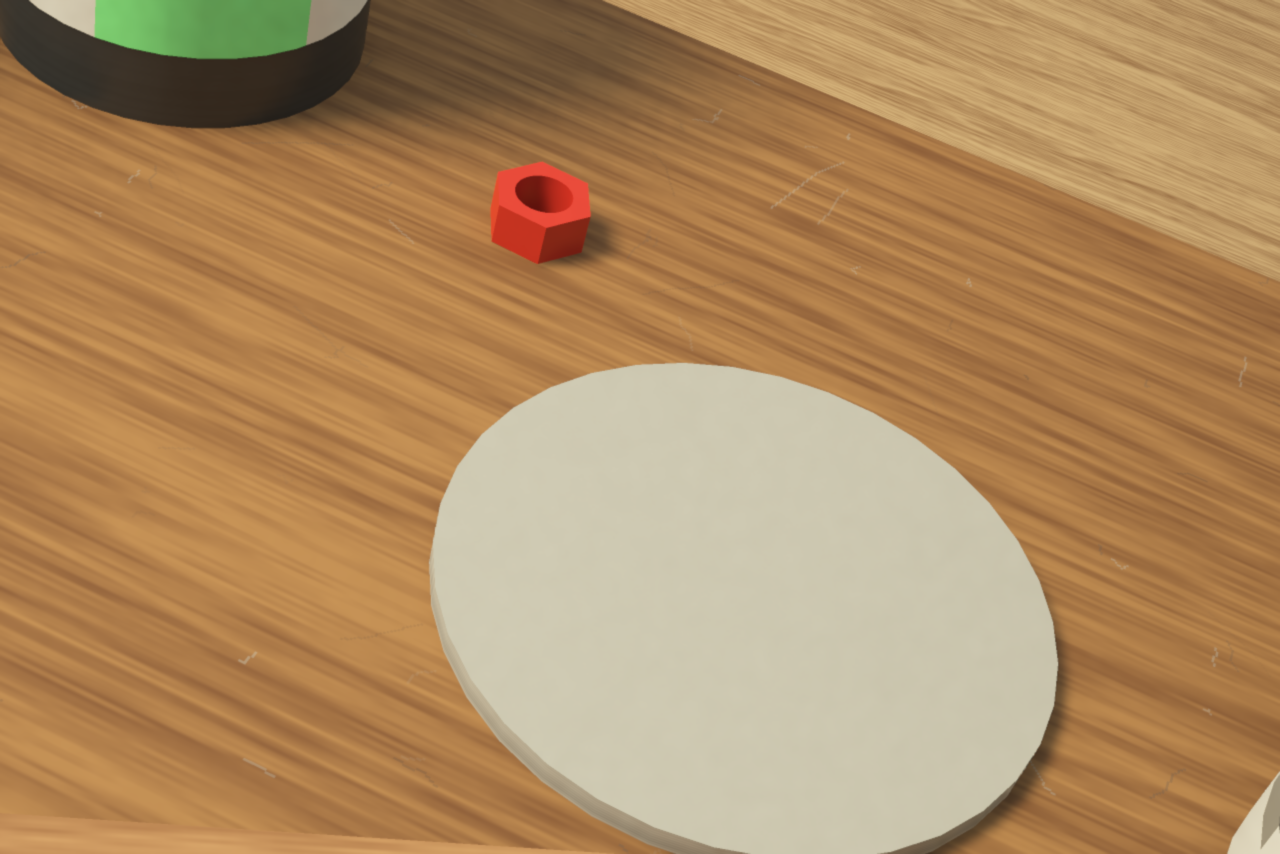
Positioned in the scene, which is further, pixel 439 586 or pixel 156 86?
pixel 156 86

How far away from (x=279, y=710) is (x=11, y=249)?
10.0 cm

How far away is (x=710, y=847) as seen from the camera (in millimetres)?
258

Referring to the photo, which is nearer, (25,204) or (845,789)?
(845,789)

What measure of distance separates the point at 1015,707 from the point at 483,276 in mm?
116

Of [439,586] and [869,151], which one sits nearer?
[439,586]

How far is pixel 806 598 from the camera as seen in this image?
0.962 ft

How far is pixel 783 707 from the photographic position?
277 millimetres

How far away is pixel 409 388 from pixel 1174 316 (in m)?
0.150

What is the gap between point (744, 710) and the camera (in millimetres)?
276

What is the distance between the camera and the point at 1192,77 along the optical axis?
1823mm

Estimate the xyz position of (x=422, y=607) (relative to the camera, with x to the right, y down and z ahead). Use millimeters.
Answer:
(-31, 26, 282)

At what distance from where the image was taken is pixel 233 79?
1.125ft

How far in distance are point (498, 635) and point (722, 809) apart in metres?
0.040

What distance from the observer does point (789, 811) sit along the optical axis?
10.43 inches

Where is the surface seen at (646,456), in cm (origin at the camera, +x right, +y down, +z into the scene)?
(0.1, 0.5, 30.8)

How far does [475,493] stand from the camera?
29.4 centimetres
